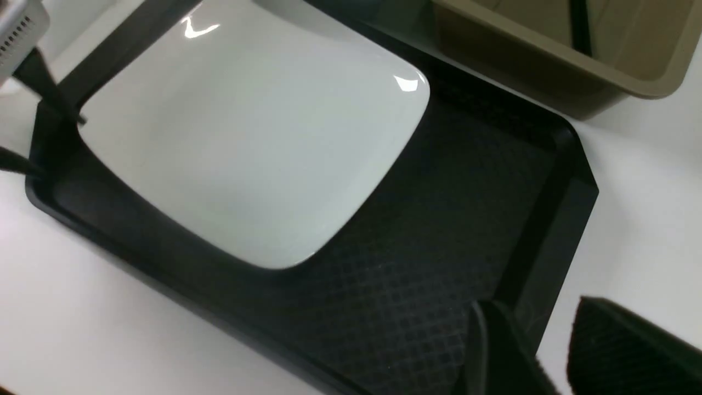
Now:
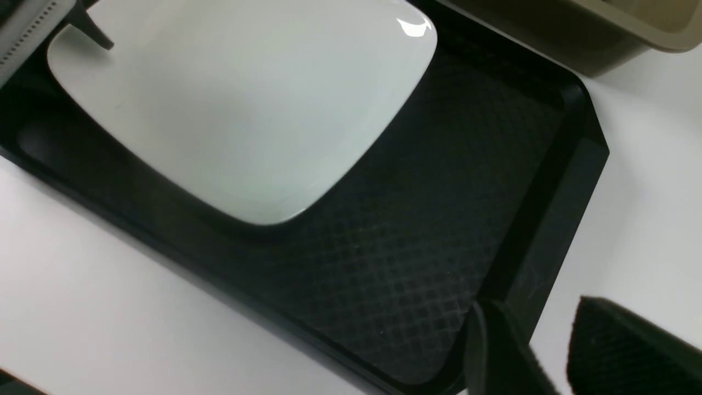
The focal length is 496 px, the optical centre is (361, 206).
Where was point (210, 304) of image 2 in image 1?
[228, 343]
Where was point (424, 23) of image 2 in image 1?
[418, 78]
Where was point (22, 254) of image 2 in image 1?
[57, 300]
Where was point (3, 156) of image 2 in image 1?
[40, 209]
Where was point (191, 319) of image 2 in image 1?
[210, 358]
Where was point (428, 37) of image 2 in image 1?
[421, 91]
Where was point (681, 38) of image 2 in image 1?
[657, 86]
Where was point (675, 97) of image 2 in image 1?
[662, 136]
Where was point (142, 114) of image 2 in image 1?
[166, 169]
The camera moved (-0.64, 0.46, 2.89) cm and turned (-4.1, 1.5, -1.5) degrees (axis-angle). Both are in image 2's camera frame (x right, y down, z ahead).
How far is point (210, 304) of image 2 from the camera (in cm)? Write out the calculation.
Match in image 1: (228, 343)
Lens distortion: small
Without the rotation = (228, 343) rotated by (4.1, -1.5, 1.5) degrees = (213, 303)
Parallax in x = 213 - 210 = 3 px, too small to triangulate
Depth by eye ≈ 34.5 cm
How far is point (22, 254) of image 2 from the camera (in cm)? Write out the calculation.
Match in image 1: (57, 300)
Lens distortion: small
Without the rotation = (57, 300) rotated by (4.1, -1.5, 1.5) degrees = (40, 257)
Parallax in x = 40 - 22 = 18 px
Pixels from centre = 40 - 361 = -321 px
Depth = (focal length * move right - pixels from centre * move ahead) / parallax = (496 * (-0.64) - (-321) * 2.89) / 18 = (-317.44 - (-927.69)) / 18 = 610.25 / 18 = 33.9 cm
